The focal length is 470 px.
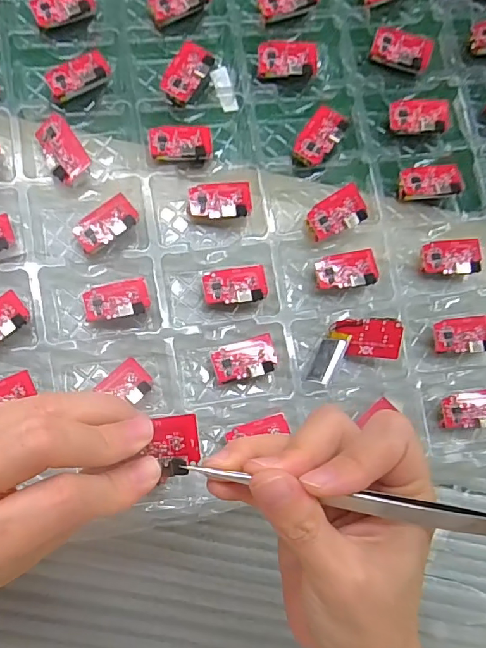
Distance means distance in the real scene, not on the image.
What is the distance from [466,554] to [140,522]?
19.2 centimetres

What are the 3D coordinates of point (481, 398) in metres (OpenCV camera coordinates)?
(0.134, 0.048, 0.288)

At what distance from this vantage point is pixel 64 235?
275 millimetres

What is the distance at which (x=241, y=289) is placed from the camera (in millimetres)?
276

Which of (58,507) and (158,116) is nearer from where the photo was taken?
(58,507)

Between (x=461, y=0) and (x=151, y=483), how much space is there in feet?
1.185

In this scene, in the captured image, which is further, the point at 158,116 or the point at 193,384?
the point at 158,116

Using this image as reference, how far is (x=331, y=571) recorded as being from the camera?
15.2 cm

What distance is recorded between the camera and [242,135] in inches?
12.45

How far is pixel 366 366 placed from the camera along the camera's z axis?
29.1 centimetres

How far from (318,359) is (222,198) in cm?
10.6

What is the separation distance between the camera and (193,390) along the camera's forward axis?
263 mm

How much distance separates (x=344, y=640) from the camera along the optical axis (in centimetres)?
15.6

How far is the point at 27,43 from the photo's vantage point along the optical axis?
1.017 ft

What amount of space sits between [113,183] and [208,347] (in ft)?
0.360

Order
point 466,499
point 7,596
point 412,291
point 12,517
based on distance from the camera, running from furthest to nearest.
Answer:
point 412,291 → point 466,499 → point 7,596 → point 12,517

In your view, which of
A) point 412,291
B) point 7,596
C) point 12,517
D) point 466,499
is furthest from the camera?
point 412,291

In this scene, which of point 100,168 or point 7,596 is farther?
point 100,168

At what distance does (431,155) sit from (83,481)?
300 mm

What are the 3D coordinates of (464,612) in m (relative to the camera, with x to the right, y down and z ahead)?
(0.126, 0.166, 0.255)

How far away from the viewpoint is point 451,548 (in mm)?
270

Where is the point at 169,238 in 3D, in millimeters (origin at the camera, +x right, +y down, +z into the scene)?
(-45, -45, 286)

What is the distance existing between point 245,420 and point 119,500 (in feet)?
0.398
